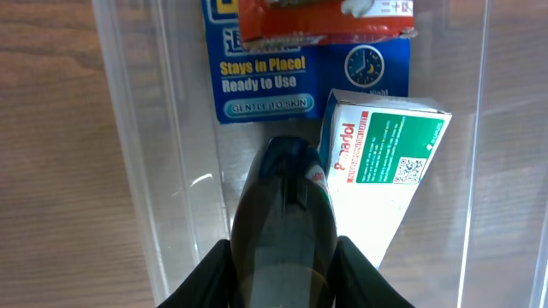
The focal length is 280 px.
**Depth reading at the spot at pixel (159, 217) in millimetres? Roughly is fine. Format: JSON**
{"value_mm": 185}

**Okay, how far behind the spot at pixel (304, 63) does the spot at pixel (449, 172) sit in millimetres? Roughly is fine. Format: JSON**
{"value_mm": 55}

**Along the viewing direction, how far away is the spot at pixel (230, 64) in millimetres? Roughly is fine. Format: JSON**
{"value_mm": 135}

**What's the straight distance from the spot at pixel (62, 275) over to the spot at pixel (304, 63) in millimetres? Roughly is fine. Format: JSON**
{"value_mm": 213}

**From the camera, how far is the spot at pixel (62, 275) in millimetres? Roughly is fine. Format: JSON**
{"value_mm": 190}

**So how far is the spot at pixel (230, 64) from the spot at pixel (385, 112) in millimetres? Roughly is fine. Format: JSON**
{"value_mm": 75}

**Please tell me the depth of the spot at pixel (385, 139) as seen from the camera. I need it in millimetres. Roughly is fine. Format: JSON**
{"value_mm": 118}

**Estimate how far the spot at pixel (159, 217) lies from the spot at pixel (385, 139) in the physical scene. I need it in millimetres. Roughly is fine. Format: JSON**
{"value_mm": 149}

